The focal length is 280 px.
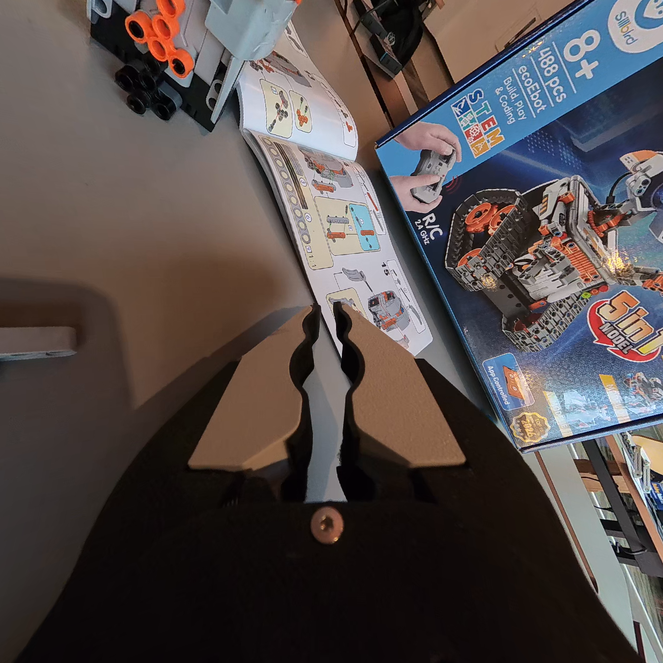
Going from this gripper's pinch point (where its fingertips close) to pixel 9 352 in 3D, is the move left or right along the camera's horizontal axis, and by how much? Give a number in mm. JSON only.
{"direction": "left", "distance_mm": 87}

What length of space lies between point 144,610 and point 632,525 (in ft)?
7.330

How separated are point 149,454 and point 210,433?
0.014 meters

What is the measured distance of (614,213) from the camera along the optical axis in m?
0.213

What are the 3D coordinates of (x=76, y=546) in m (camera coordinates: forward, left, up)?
(0.079, 0.073, -0.061)

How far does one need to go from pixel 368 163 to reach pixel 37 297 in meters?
0.292

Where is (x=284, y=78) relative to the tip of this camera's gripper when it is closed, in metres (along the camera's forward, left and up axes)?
(0.044, 0.032, 0.167)

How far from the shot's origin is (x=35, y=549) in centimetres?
7.5

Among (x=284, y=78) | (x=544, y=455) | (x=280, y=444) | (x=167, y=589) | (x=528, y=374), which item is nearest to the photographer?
(x=167, y=589)

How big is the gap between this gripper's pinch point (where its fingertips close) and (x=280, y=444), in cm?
9.5

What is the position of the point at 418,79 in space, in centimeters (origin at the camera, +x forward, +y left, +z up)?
(387.4, -121.4, 350.4)

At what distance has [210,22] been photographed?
0.108m

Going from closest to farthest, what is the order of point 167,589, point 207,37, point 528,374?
point 167,589
point 207,37
point 528,374

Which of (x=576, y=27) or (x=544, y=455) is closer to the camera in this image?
(x=576, y=27)

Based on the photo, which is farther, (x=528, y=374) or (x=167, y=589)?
(x=528, y=374)

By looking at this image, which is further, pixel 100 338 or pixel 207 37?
pixel 207 37

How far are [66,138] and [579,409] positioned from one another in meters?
0.376

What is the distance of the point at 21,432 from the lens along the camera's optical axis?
0.079 metres

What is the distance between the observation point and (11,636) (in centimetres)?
6.8

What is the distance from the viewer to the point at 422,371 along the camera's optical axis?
91 mm

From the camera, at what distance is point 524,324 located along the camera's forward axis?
9.61 inches

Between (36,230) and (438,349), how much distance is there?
274mm

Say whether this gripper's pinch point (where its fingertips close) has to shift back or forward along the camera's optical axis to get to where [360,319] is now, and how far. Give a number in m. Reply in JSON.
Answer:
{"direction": "back", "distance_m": 0.034}

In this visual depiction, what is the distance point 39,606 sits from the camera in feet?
0.237

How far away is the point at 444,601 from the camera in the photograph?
4.2 cm

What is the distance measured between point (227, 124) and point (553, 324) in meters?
0.288

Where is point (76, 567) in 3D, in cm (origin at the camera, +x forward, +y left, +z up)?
(4.8, 4.4, -4.1)
